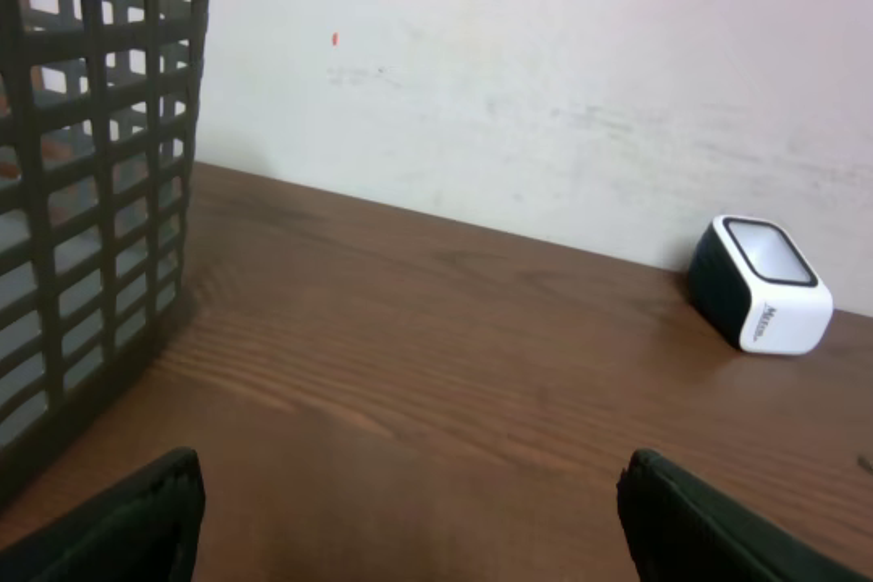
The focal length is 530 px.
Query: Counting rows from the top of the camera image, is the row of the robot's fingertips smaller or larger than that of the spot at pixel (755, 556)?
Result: smaller
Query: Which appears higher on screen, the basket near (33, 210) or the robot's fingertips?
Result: the basket near (33, 210)
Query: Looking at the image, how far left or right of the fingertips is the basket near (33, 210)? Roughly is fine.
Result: left: 0.14 m
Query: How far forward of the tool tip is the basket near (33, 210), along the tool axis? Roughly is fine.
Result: 0.12 m
